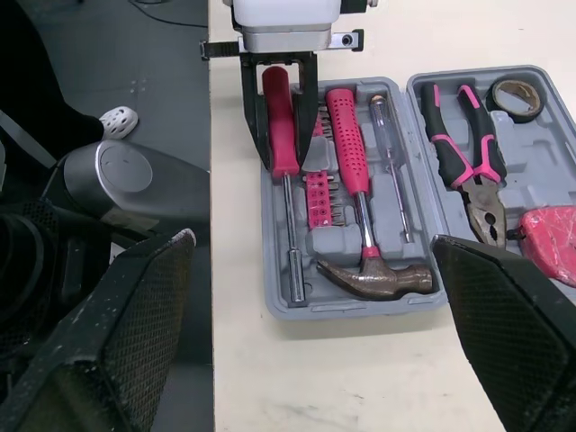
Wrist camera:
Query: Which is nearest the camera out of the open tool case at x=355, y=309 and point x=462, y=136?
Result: The open tool case at x=355, y=309 sits closer.
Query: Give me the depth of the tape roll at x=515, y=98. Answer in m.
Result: About 0.294 m.
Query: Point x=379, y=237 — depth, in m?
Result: Close to 0.243 m.
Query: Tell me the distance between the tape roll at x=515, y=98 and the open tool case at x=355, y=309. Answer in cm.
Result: They're about 22.9 cm apart.
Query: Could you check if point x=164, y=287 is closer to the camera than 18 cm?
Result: yes
